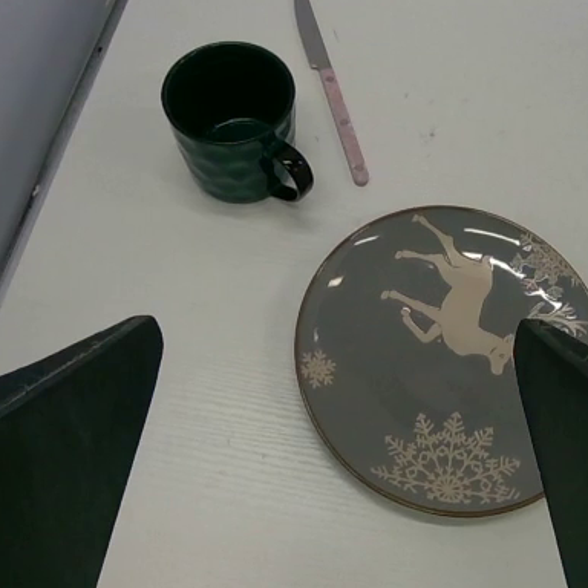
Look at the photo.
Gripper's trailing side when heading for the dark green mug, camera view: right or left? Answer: right
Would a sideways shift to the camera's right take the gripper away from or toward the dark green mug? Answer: away from
